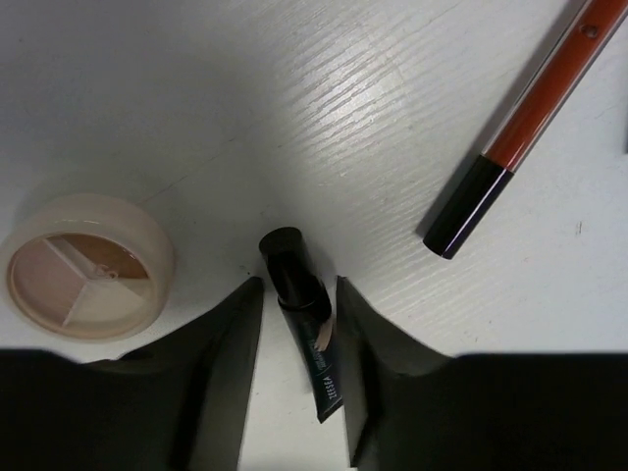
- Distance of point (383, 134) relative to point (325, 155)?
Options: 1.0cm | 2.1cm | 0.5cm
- 2.1cm
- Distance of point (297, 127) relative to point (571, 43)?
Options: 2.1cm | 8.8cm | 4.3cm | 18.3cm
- 8.8cm
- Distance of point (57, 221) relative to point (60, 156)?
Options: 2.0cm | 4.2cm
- 2.0cm
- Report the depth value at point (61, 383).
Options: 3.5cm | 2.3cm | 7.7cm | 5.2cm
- 3.5cm
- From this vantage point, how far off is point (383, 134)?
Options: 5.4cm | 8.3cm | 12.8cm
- 12.8cm
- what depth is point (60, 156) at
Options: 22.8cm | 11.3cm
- 11.3cm
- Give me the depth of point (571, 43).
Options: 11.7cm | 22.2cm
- 11.7cm
